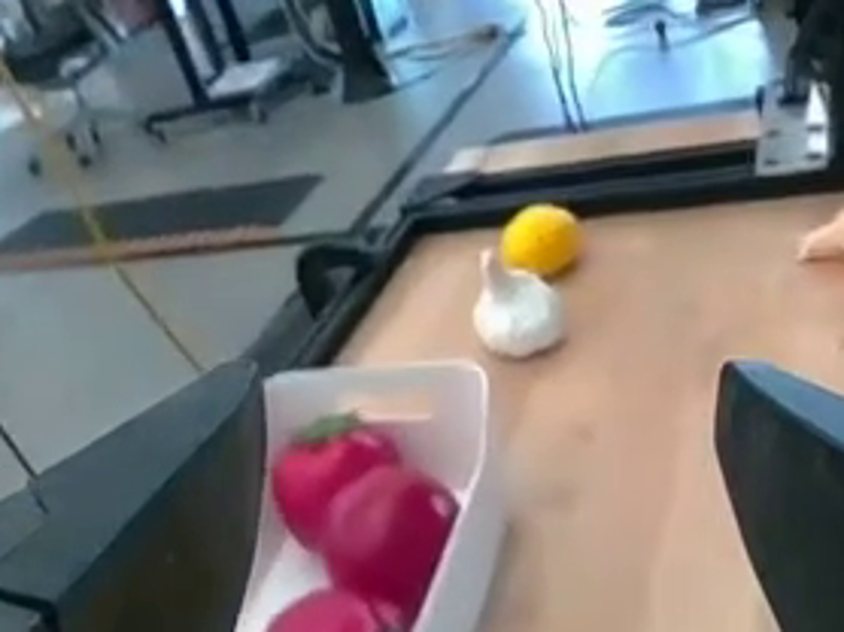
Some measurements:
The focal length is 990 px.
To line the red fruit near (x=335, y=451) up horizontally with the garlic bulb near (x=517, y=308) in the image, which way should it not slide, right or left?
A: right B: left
B
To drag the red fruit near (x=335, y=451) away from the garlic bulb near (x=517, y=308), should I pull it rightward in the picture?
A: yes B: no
B
